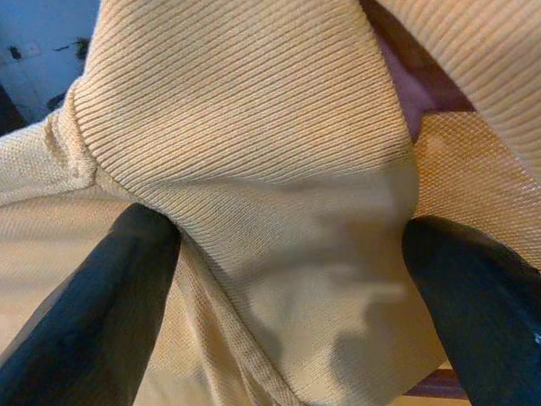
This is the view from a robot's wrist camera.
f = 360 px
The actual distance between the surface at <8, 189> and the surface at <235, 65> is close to 7.2 cm.
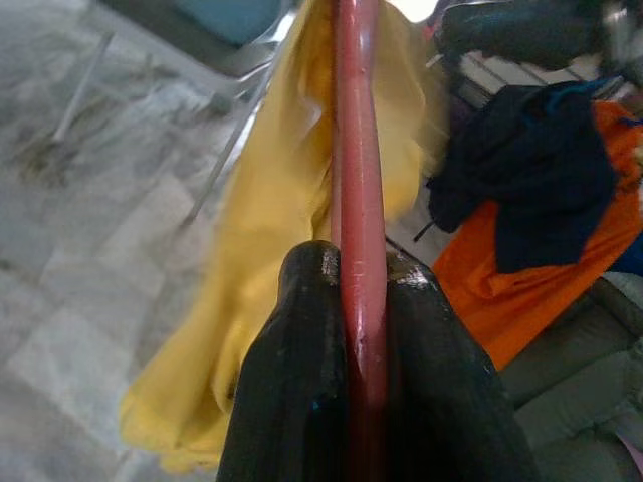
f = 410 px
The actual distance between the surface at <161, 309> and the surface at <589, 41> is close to 88.9 cm.
